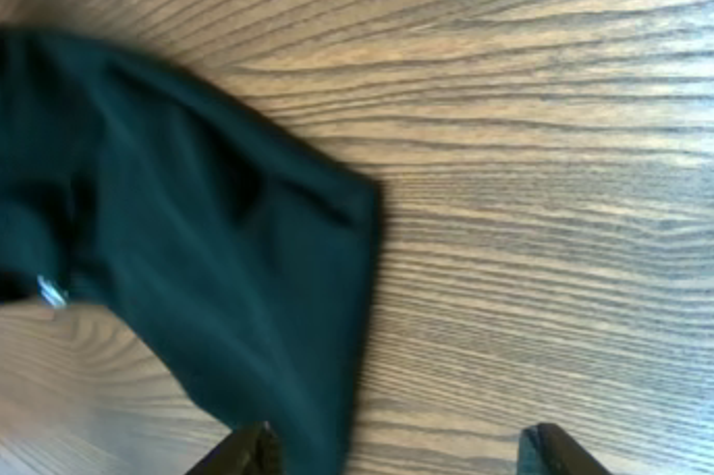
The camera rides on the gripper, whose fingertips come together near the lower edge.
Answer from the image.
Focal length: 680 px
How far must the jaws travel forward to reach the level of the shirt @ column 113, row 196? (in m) 0.298 metres
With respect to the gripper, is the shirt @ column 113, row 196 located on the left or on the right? Left
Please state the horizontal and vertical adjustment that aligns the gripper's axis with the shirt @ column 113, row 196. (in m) 0.172 metres left, 0.088 metres down
